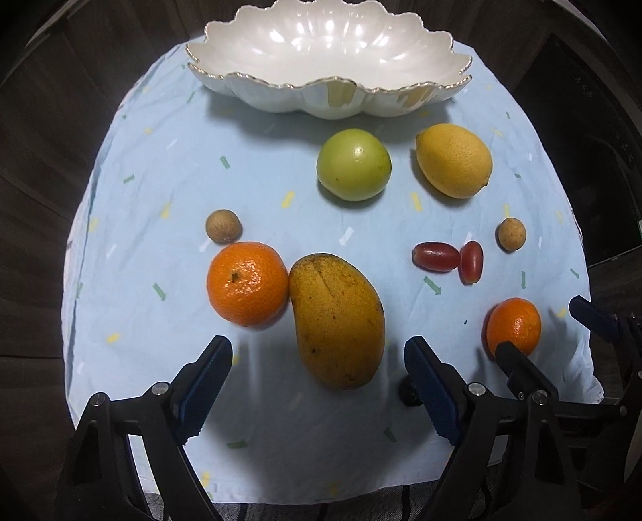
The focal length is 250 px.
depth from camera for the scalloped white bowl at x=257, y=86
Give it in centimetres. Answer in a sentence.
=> From the viewpoint of this photo, the scalloped white bowl at x=257, y=86 is 12.2 cm away.
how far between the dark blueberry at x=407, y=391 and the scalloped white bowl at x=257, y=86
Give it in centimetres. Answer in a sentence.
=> The vector from the dark blueberry at x=407, y=391 to the scalloped white bowl at x=257, y=86 has a length of 21.1 cm.
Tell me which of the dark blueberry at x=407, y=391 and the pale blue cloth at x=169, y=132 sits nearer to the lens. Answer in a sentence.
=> Comparing the dark blueberry at x=407, y=391 and the pale blue cloth at x=169, y=132, the smaller distance from the camera belongs to the dark blueberry.
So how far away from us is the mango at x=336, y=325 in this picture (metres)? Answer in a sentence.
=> The z-distance from the camera to the mango at x=336, y=325 is 0.116 m.
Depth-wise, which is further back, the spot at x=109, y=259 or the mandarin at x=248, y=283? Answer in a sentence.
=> Measured from the camera, the farther of the spot at x=109, y=259 and the mandarin at x=248, y=283 is the spot at x=109, y=259.
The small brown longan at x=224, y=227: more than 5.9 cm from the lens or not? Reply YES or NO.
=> YES
